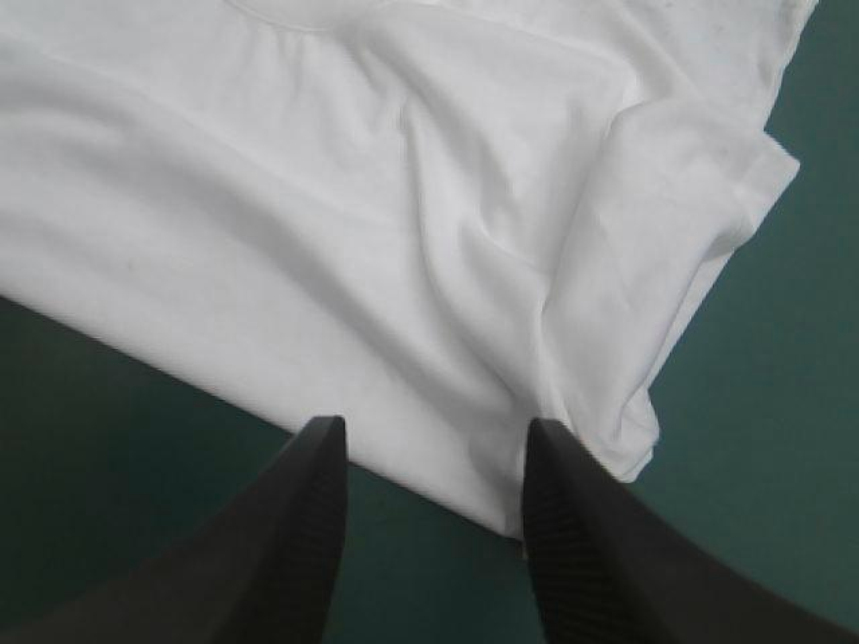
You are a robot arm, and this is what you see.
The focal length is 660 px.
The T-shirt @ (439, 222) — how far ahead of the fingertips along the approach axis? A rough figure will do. approximately 0.21 m
